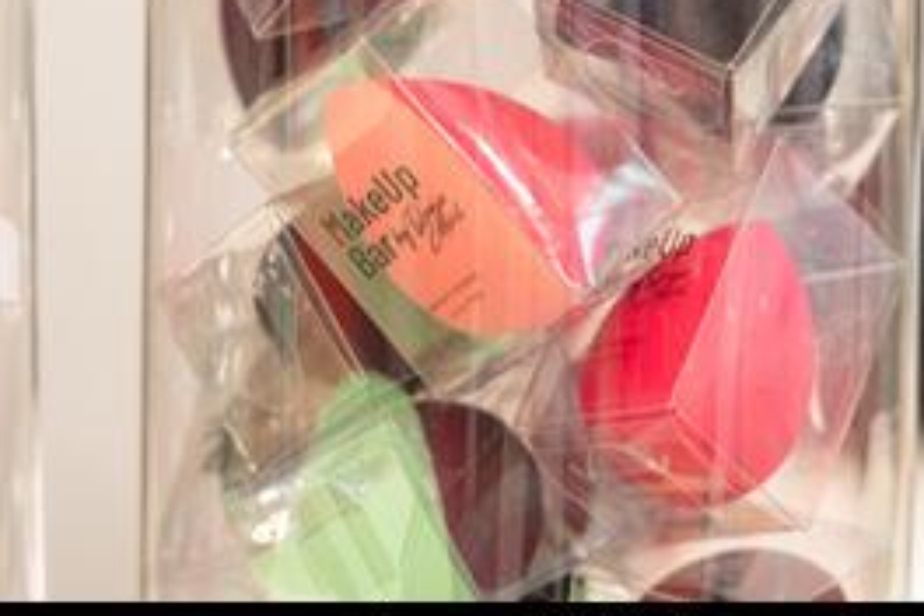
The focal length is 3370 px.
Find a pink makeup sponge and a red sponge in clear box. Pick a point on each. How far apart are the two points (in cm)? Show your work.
Pink makeup sponge: pixel (705, 369), depth ≈ 61.3 cm
Red sponge in clear box: pixel (460, 169), depth ≈ 59.9 cm
Difference in the image plane ≈ 5.8 cm
Depth difference = 61.3 - 59.9 = 1.4 cm
Distance = √(difference in the image plane² + depth difference²) = √(5.8² + 1.4²) = 6.0 cm
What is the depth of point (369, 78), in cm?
61.2
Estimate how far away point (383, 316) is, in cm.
61.3
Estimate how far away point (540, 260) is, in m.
0.599
